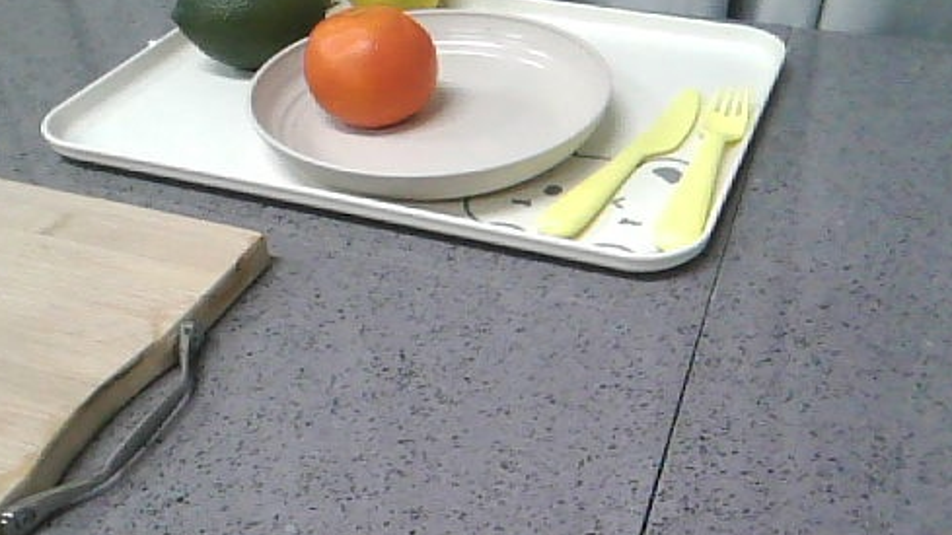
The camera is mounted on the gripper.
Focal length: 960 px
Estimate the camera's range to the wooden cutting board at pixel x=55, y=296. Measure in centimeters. 41.7
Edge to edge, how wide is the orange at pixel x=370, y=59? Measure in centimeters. 7.0
